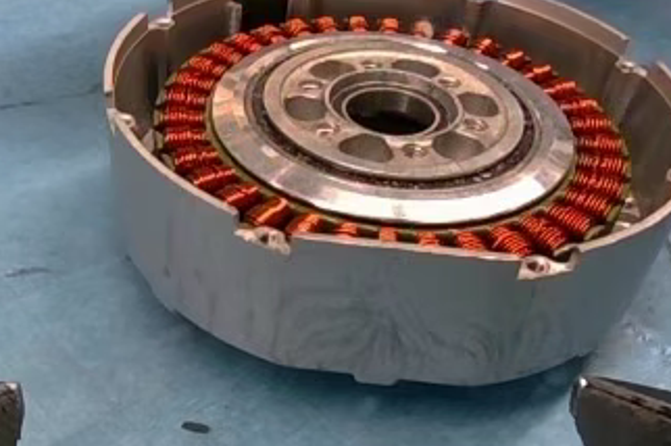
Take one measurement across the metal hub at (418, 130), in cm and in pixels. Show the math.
True span ≈ 6.0 cm
Edges: (212, 124), (571, 135)
Span in the image = √((571 − 212)² + (135 − 124)²) = 359 px
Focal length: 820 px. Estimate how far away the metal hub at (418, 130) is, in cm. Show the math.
Distance from the camera = focal length × true span / span in the image = 820 × 6.0 / 359 = 13.7 cm
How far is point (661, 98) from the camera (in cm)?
13.8
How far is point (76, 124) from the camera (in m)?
0.18
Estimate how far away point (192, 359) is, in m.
0.13
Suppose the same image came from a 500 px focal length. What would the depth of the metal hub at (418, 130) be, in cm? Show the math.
Distance from the camera = focal length × true span / span in the image = 500 × 6.0 / 359 = 8.4 cm
